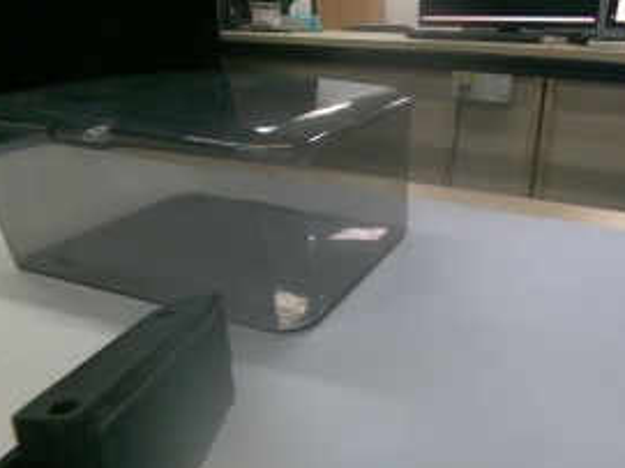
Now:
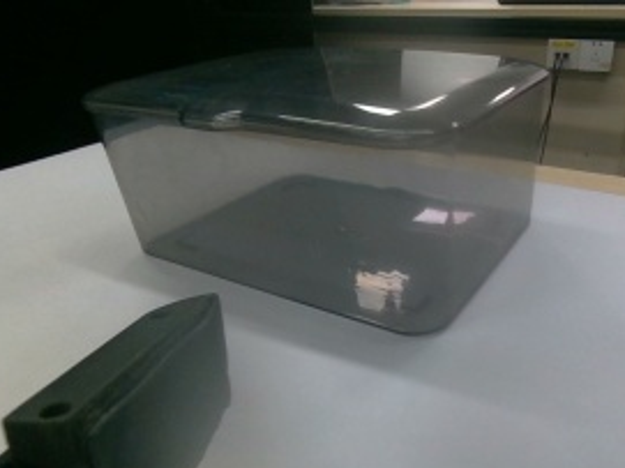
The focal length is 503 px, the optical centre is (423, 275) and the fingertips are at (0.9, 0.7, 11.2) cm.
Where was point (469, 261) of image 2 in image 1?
[340, 266]
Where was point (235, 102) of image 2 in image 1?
[106, 118]
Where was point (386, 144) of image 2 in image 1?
[247, 157]
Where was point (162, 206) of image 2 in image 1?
[39, 222]
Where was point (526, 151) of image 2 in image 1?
[397, 168]
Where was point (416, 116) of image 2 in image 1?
[277, 132]
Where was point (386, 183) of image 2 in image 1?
[251, 193]
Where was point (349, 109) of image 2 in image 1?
[213, 125]
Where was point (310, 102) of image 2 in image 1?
[178, 119]
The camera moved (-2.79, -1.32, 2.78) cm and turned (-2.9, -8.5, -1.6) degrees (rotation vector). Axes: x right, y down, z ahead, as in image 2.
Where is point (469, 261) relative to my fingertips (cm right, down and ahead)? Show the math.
In image 1: (340, 266)
Lens distortion: small
Without the rotation = (340, 266) rotated by (2.9, 8.5, 1.6) degrees = (416, 239)
Parallax in x = 416 - 469 = -53 px
Pixels from centre = 416 - 423 = -7 px
Depth = (focal length * move right - pixels from centre * move ahead) / parallax = (503 * (-2.79) - (-7) * 2.78) / (-53) = (-1403.37 - (-19.46)) / (-53) = -1383.91 / (-53) = 26.1 cm
Right of the camera = (x - centre x) * depth / focal length = (469 - 423) * 26.1 / 503 = 2.4 cm
Down from the camera = (y - centre y) * depth / focal length = (261 - 275) * 26.1 / 503 = -0.7 cm
Offset = (right, down, depth) - fingertips = (2.4, -0.7, 26.1) - (0.9, 0.7, 11.2) = (1.5, -1.4, 14.9) cm
If I closed now, would that point be between the fingertips? no
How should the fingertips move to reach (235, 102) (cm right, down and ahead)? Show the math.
In image 1: (106, 118)
Lens distortion: small, but there's too little parallax to triangulate reliably
Estimated depth ~ 23.4 cm
Right of the camera = (x - centre x) * depth / focal length = (235 - 423) * 23.4 / 503 = -8.7 cm
Down from the camera = (y - centre y) * depth / focal length = (102 - 275) * 23.4 / 503 = -8.0 cm
Offset = (right, down, depth) - fingertips = (-8.7, -8.0, 23.4) - (0.9, 0.7, 11.2) = (-9.6, -8.7, 12.2) cm
If I closed now, would that point be between the fingertips? no
